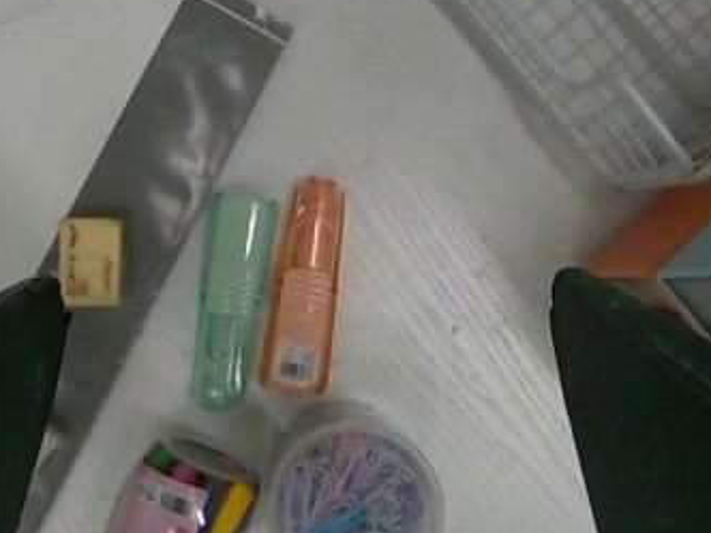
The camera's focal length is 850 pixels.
Counting sideways only, which of the orange highlighter at 296,358 or the small yellow block at 91,240 sits farther from the left side of the frame?
Answer:
the orange highlighter
If this shot were printed on clear film and looked at from the back, would the small yellow block at 91,240 appear on the right or left of the orange highlighter at 296,358?
Answer:
right
To drop the green highlighter at 243,219 out of the shot soonest, which way should the camera pan, right or left?
Answer:
right
